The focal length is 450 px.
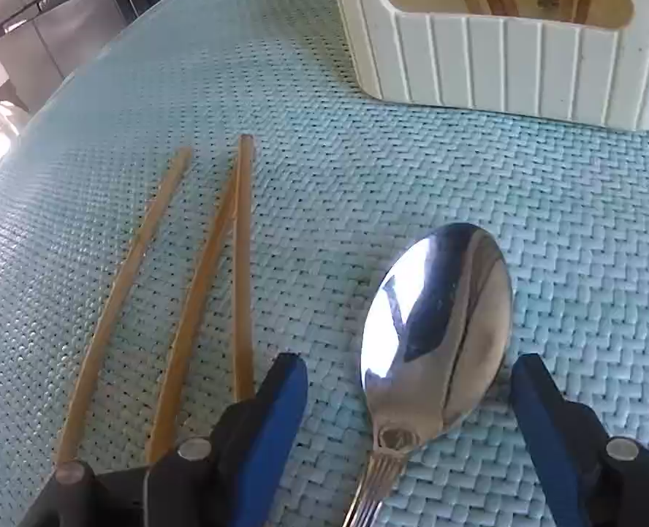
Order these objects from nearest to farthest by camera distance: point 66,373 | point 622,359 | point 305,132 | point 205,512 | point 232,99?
point 205,512 < point 622,359 < point 66,373 < point 305,132 < point 232,99

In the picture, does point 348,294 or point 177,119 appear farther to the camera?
point 177,119

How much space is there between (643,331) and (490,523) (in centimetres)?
7.3

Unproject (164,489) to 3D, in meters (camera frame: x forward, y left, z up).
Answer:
(0.070, 0.030, -0.040)

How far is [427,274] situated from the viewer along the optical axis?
11.9 cm

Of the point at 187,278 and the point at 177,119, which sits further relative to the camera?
the point at 177,119

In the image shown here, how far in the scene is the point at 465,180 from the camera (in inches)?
6.40

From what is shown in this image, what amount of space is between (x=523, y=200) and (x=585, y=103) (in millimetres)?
54

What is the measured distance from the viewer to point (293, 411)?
113 mm

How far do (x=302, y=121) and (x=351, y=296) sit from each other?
108 millimetres

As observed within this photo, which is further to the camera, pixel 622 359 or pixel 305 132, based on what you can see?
pixel 305 132

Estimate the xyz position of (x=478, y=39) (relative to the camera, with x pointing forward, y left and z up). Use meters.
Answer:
(0.153, -0.057, 0.088)

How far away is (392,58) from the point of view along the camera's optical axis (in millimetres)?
180

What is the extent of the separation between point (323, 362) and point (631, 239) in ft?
0.366

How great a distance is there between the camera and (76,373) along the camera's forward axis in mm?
166

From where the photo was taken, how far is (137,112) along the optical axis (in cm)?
28.4

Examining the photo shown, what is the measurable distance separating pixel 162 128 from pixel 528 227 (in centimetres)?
21.6

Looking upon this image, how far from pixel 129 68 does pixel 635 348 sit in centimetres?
40.7

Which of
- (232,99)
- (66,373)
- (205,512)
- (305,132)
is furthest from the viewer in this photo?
(232,99)

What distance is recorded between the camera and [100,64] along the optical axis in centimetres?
38.4

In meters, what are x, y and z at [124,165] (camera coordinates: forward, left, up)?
(0.245, 0.121, 0.055)

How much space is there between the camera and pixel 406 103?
0.199m

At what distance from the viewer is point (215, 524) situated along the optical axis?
67 millimetres
